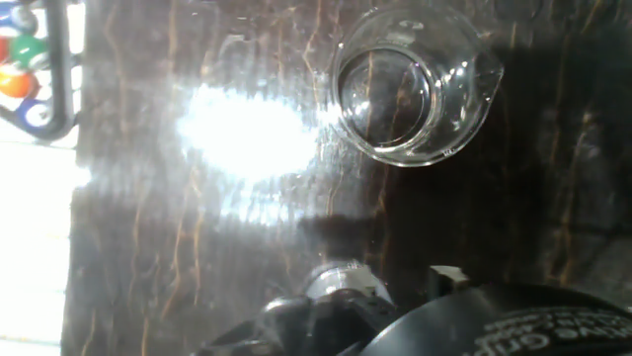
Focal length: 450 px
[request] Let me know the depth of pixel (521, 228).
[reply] ~357 millimetres
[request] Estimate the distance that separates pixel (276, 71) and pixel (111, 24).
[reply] ~125 millimetres
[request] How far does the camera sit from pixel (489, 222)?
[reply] ~356 millimetres
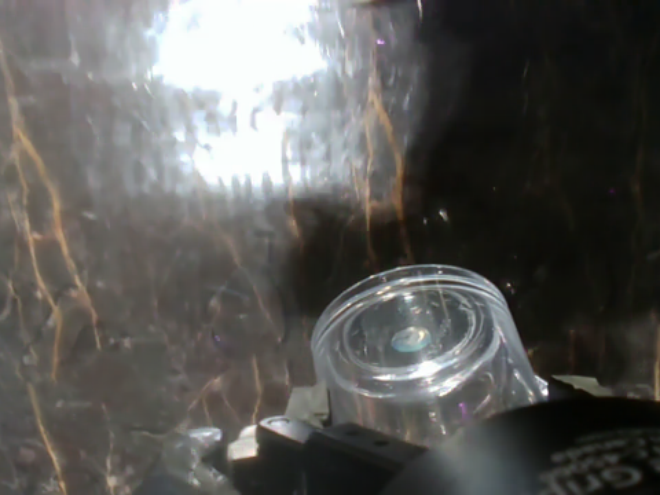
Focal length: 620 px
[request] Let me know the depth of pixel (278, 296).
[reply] ~282 millimetres
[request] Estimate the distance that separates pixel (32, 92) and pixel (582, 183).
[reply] ~231 millimetres
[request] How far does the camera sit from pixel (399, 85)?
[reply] ~254 millimetres
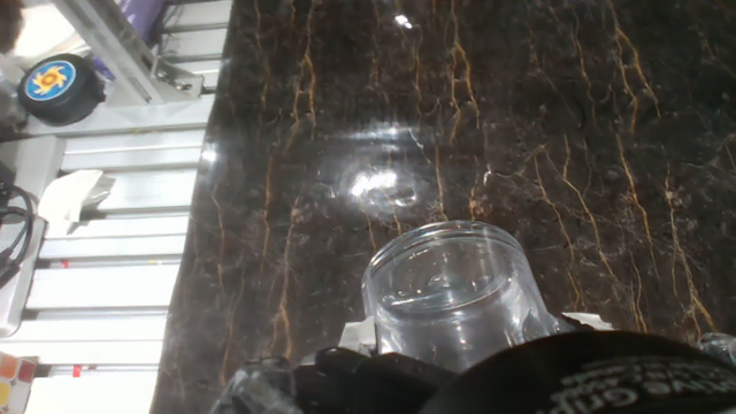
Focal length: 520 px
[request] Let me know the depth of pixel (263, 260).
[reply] ~418 millimetres
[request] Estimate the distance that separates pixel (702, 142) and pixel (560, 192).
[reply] ~122 millimetres
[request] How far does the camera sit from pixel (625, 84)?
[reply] ~454 millimetres
